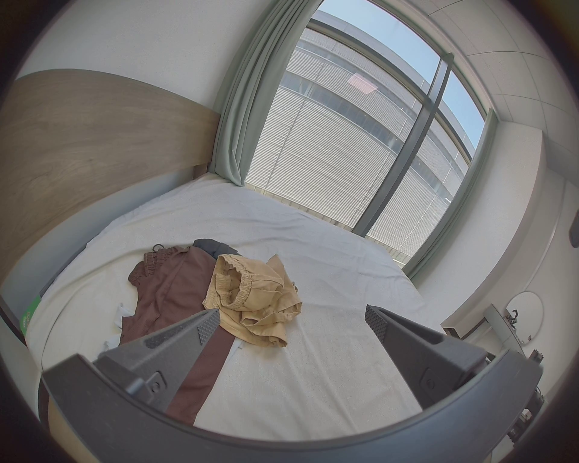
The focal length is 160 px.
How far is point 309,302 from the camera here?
53.1 cm

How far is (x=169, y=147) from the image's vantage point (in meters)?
0.585

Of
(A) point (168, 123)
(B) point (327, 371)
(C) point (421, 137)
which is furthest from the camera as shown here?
(C) point (421, 137)

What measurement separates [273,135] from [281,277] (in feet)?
3.819

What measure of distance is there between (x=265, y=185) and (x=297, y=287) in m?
1.040

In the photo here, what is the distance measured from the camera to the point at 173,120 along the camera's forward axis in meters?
0.523

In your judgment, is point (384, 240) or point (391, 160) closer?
point (391, 160)

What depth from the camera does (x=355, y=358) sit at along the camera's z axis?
1.294 feet

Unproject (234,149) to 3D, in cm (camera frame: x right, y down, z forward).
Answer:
(-40.8, -61.6, 104.4)

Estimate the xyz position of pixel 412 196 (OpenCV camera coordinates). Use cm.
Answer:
(136.1, -38.7, 141.6)

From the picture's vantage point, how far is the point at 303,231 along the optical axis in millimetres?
1022

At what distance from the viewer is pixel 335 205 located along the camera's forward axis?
1527mm

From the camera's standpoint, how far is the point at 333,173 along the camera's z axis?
4.495 ft

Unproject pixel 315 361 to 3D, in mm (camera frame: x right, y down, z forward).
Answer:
(74, 358, 352)

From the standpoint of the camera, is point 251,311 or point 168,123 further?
point 168,123

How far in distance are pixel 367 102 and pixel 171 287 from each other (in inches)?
70.63

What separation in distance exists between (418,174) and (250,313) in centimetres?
193.2

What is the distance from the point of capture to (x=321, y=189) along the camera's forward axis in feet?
4.714

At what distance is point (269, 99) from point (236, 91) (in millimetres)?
244

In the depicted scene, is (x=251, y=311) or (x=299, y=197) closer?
(x=251, y=311)

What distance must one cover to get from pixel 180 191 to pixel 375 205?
165.8 cm

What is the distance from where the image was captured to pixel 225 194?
95.3cm

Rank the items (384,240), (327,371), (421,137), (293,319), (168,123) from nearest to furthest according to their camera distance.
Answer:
1. (327,371)
2. (293,319)
3. (168,123)
4. (421,137)
5. (384,240)
